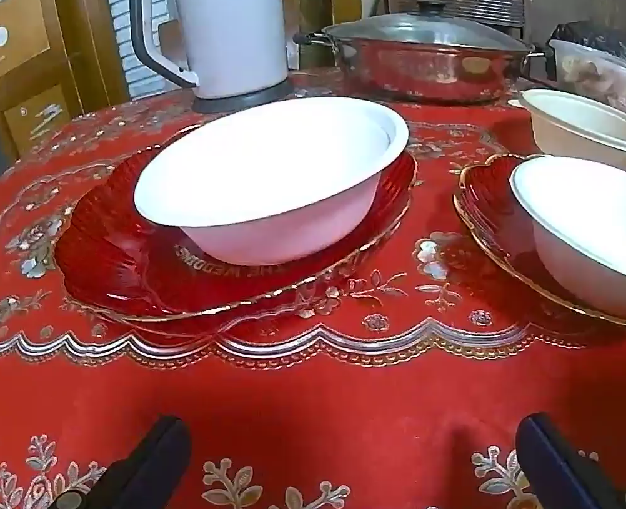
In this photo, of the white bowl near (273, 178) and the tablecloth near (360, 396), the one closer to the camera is the tablecloth.
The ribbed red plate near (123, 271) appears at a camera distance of 20.3 cm.
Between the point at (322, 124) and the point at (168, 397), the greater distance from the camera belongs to the point at (322, 124).
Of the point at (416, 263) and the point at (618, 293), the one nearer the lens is the point at (618, 293).
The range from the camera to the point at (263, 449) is 13.4 cm.
